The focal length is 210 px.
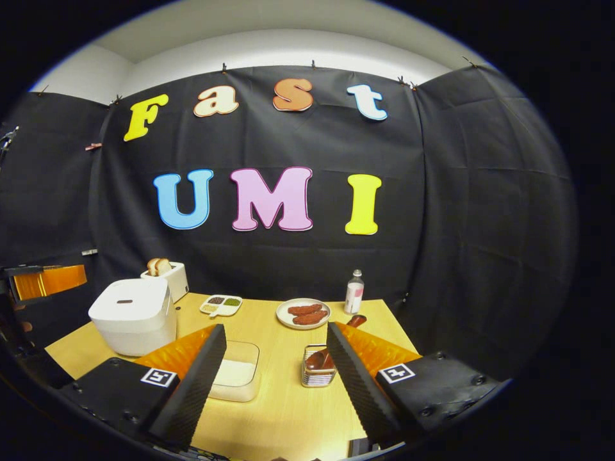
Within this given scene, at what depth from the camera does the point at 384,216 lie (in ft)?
3.111

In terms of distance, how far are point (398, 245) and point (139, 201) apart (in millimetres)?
1334

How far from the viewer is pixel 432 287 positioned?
87.1 cm

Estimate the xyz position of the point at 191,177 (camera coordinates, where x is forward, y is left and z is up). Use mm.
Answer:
(793, 507, 277)

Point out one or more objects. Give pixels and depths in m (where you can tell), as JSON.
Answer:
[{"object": "rice cooker", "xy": [133, 315], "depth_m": 0.305}, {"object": "rice container", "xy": [236, 378], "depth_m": 0.338}, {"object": "wooden table", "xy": [286, 410]}, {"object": "chopstick holder", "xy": [318, 374], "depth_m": 0.328}]

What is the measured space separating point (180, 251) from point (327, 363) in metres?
0.837

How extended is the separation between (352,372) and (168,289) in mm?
631

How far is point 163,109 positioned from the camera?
2.282 feet

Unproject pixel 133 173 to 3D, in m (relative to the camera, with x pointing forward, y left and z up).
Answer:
(0.721, 0.847, 0.339)

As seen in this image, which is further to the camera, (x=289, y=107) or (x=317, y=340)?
(x=289, y=107)

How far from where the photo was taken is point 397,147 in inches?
36.60

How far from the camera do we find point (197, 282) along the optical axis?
868 mm

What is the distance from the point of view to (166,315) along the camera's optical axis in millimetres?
395

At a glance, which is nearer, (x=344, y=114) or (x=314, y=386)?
(x=314, y=386)

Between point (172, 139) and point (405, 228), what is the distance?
49.31 inches

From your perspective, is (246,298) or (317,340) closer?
(317,340)

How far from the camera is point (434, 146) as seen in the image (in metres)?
0.884

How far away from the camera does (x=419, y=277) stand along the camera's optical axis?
3.201 feet
